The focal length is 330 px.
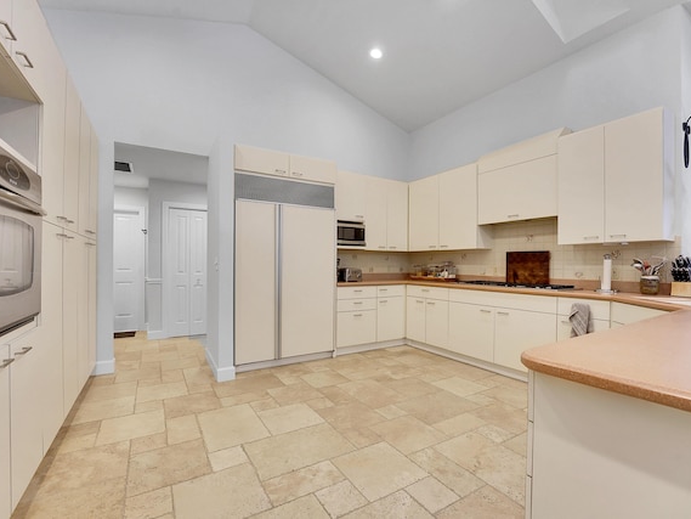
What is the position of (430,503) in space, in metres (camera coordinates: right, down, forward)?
(0.39, 1.13, 1.54)

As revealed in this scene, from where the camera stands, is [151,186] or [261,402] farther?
[151,186]

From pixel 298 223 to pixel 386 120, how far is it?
2644mm

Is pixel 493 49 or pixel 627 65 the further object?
pixel 493 49

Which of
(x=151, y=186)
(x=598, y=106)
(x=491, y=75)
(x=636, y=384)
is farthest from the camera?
(x=151, y=186)

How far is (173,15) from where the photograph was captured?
3586 mm

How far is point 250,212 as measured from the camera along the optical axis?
332 cm

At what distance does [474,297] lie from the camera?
3.55 m

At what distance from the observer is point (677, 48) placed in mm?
2718

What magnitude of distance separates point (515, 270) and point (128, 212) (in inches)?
232

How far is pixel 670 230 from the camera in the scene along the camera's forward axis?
266cm

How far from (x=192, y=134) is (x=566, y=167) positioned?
3860 millimetres

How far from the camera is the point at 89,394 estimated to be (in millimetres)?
2726

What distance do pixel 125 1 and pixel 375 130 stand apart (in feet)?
10.7

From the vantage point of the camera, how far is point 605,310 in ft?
8.73

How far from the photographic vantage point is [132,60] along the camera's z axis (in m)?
3.44

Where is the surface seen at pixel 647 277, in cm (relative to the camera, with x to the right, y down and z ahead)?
(243, 15, 271)

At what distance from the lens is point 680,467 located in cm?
65

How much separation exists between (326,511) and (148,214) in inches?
189

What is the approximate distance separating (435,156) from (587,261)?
2496mm

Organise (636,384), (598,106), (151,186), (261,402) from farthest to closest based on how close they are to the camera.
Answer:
(151,186)
(598,106)
(261,402)
(636,384)

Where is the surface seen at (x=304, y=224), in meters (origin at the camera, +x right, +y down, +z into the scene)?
(-0.46, -0.39, 3.63)

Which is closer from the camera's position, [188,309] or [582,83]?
[582,83]
